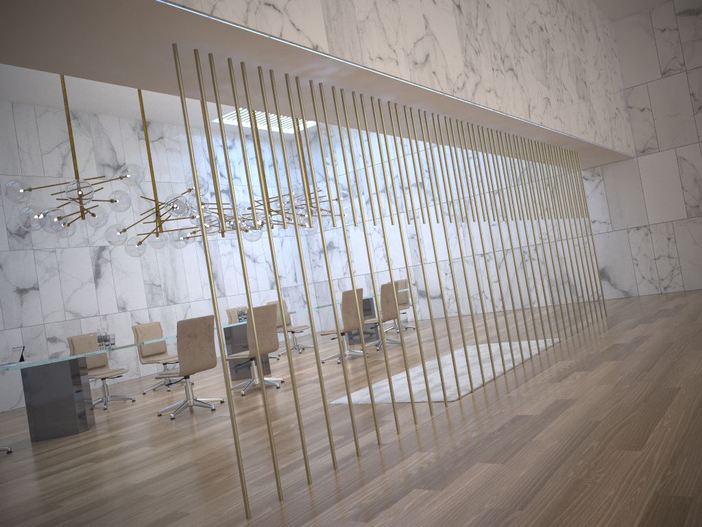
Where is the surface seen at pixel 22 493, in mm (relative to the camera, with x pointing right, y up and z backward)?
(-2316, -1621, -4284)

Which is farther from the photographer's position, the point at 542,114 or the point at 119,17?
the point at 542,114

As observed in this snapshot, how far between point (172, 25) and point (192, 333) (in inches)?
157

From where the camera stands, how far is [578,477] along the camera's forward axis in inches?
114

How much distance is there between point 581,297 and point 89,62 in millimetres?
10436

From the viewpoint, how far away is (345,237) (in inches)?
160

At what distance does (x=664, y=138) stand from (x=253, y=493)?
10107 millimetres

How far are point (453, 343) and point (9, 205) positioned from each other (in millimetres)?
7437

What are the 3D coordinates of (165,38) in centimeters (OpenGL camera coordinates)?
(-97, 117, -317)

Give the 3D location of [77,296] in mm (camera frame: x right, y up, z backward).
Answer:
(-4766, -580, -10605)

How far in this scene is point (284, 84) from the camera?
4.17 meters

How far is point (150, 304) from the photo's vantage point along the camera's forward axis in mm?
11744

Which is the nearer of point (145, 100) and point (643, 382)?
point (643, 382)

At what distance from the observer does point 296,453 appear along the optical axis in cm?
416

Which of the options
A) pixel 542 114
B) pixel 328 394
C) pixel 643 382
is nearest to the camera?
pixel 643 382

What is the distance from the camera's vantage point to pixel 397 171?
1398 centimetres

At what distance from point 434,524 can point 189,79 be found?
2.90 m

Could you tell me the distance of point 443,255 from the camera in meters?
13.4

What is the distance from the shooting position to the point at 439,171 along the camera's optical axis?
13.4 m

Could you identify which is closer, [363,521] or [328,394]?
[363,521]

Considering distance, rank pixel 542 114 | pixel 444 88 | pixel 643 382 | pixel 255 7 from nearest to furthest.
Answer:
pixel 255 7 < pixel 643 382 < pixel 444 88 < pixel 542 114

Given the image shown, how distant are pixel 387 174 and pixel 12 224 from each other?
307 inches

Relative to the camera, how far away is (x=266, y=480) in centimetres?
365
